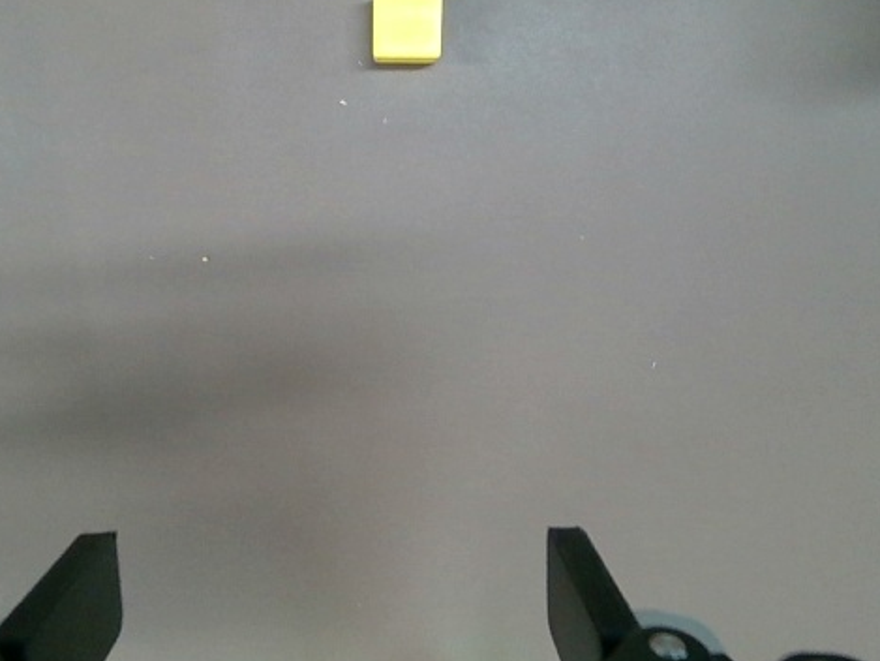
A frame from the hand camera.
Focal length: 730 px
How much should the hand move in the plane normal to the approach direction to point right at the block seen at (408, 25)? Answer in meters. It's 0.033 meters right and 0.200 meters up.
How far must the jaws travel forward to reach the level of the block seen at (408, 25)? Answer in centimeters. 38.7 centimeters forward.
